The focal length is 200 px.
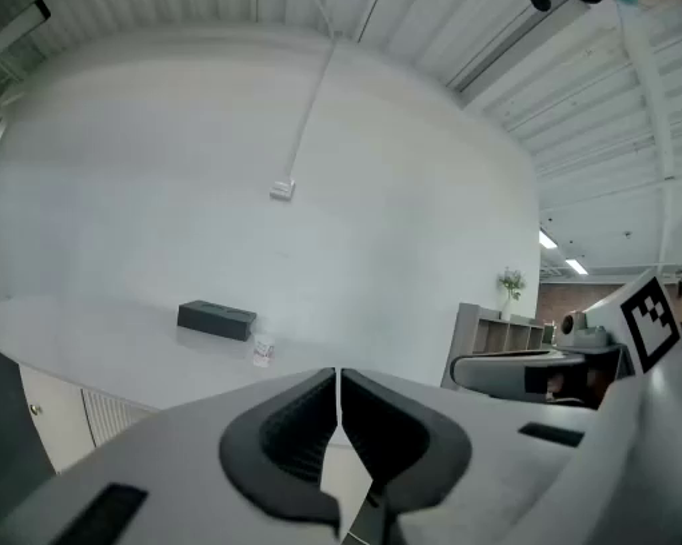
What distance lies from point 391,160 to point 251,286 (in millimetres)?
880

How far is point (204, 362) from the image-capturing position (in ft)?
1.311

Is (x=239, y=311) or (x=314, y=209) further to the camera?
(x=314, y=209)

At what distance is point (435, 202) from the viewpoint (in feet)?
3.227

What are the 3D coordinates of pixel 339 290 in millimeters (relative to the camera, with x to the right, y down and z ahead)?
(-6, 75, 833)

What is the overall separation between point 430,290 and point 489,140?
1313 mm

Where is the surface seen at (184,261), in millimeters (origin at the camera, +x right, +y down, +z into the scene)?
(-612, -44, 674)

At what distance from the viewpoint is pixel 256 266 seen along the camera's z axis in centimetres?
75.0

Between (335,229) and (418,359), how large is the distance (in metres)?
0.750

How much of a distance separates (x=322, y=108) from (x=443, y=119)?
2.686 feet

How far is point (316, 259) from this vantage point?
0.813m

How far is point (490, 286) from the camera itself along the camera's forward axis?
1082mm

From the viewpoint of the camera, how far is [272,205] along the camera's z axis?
77.1 centimetres

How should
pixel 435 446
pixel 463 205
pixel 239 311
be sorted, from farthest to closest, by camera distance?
pixel 463 205, pixel 239 311, pixel 435 446

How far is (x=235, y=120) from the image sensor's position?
72.6 cm

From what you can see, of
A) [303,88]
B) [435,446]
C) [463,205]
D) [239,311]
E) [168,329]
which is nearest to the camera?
[435,446]

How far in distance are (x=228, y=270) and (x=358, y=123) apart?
92.7 cm

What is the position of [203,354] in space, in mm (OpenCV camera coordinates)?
(-349, 210, 434)

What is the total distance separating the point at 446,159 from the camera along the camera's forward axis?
40.45 inches

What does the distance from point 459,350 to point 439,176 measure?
3.110 feet

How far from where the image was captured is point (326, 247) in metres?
0.823

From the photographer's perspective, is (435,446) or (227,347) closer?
(435,446)

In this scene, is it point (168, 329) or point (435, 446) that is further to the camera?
point (168, 329)
